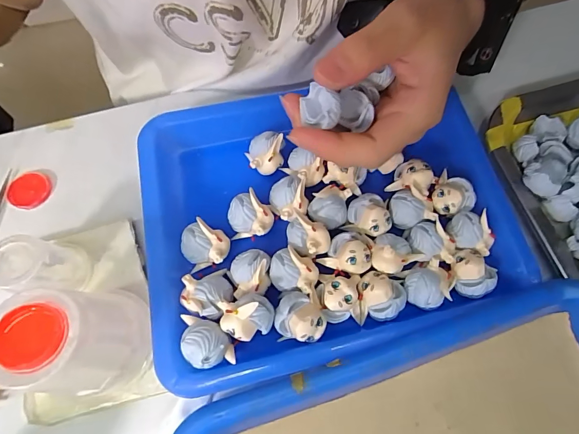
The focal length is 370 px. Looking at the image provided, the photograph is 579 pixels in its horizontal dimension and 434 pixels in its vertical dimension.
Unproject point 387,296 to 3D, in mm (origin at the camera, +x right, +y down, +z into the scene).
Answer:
(56, 45, 203)

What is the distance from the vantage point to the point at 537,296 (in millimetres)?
194

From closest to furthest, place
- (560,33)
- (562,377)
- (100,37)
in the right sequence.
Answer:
(562,377), (100,37), (560,33)

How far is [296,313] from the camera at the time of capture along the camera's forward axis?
195 mm

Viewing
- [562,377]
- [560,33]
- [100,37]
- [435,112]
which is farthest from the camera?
[560,33]

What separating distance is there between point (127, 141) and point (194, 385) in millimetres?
176

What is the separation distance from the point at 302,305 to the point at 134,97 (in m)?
0.25

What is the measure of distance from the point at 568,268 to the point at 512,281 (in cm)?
4.1

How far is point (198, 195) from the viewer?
25.1 cm

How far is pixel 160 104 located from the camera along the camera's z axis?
0.28 meters

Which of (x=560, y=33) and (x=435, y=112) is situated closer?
(x=435, y=112)

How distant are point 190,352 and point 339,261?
9.3 centimetres

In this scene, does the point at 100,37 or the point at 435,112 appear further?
the point at 100,37

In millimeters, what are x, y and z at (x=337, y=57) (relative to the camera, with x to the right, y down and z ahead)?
(22, -72, 164)

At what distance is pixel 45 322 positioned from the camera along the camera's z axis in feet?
0.53

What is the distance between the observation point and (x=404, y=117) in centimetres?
17.0

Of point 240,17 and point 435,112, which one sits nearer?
point 435,112

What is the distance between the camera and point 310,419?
0.20 metres

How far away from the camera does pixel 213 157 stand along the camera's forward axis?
262mm

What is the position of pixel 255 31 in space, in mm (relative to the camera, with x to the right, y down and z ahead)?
(-21, -119, 237)

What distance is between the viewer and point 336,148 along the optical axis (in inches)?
6.68

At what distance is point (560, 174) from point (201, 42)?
9.96 inches

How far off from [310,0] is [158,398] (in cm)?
24.6
